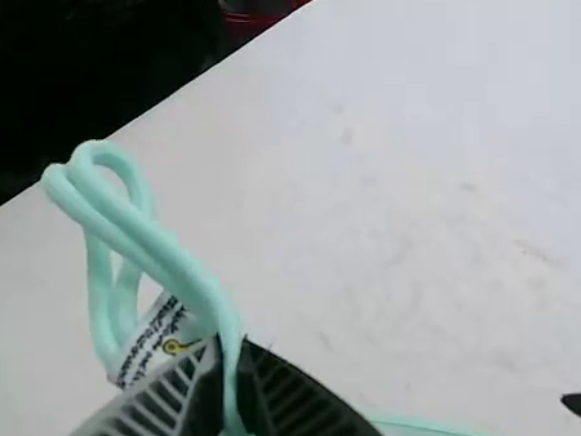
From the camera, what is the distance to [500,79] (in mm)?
444

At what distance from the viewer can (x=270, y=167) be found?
45.0 centimetres

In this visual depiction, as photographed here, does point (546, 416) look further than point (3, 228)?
No

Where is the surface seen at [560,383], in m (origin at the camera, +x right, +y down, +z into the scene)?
(0.153, 0.094, 0.334)

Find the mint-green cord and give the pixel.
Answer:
[112, 231]

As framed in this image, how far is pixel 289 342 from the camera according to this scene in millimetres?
378

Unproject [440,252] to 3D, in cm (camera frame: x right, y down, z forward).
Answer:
(9.9, 2.3, 38.9)

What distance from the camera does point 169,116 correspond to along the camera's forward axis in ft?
1.642

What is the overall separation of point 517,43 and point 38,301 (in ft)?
1.355

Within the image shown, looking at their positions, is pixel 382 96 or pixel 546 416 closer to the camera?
pixel 546 416

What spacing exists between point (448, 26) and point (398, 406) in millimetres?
302

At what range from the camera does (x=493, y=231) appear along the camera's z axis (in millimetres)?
388

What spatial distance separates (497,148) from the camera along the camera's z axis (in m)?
0.416

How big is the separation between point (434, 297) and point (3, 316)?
0.321 meters

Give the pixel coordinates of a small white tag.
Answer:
[150,334]

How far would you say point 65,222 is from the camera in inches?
18.53

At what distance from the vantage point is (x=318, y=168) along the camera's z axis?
440mm

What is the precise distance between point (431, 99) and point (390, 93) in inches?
1.24

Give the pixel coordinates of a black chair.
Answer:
(4, 54)
